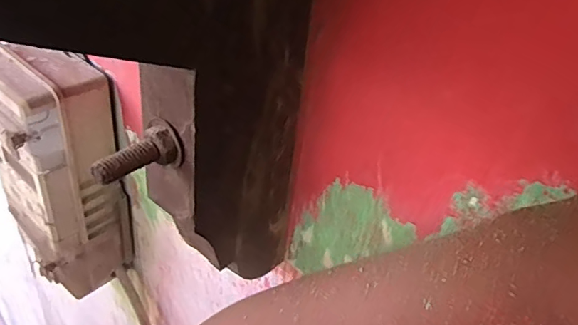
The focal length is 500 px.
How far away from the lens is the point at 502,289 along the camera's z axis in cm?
17.9

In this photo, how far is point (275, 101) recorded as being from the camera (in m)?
0.295

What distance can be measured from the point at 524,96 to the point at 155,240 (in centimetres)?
46.0

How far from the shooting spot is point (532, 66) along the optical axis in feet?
0.749

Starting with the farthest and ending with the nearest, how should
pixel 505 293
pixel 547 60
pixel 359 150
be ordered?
pixel 359 150 > pixel 547 60 > pixel 505 293

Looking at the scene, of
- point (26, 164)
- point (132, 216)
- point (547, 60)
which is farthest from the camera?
point (132, 216)

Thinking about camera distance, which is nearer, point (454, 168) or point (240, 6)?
point (240, 6)

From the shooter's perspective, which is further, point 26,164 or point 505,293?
point 26,164

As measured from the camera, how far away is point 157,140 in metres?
0.260

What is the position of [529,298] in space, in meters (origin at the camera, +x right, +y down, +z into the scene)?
(0.081, 0.046, 0.173)

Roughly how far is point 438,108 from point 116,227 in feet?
1.528

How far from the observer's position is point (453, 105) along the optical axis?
261 millimetres

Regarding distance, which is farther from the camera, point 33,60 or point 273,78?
point 33,60

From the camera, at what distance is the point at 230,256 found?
34.3 cm

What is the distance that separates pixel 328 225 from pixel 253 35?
0.527 ft

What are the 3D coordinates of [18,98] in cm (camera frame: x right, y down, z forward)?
(-25.1, -5.9, 45.5)

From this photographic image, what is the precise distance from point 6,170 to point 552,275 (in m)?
0.582

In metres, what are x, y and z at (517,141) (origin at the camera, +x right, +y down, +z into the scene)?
(0.110, -0.010, 0.246)

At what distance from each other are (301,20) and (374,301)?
15.5 centimetres

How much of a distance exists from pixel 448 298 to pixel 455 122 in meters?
0.105

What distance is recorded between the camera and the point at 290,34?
27.8 cm

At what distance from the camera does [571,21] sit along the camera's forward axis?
0.211 metres

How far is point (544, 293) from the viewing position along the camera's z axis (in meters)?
0.170
